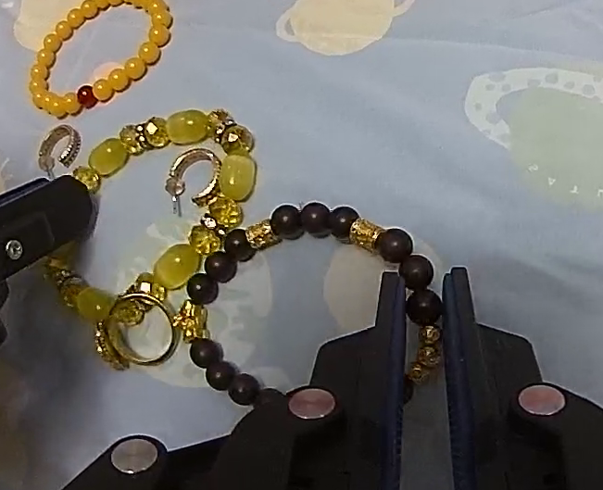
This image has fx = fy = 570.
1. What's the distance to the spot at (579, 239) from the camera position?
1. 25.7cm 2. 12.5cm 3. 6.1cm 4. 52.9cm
2.
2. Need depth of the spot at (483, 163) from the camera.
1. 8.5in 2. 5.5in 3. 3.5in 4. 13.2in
2.
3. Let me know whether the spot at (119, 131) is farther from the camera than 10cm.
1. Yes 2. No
1.
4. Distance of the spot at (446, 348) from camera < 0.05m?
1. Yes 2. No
2.
